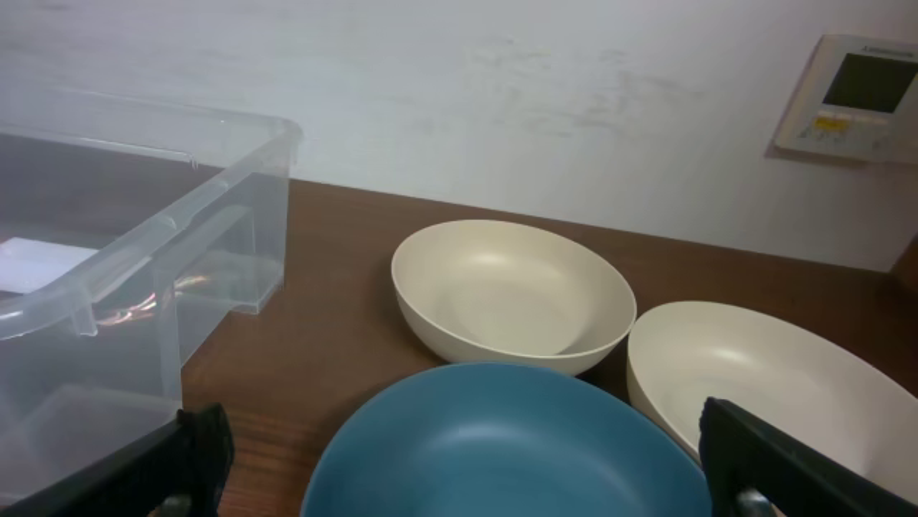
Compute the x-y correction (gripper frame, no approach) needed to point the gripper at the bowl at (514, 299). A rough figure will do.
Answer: Right 53 mm / down 146 mm.
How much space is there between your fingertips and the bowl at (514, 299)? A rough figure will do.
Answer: ~347 mm.
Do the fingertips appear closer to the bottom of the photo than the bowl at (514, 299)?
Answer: Yes.
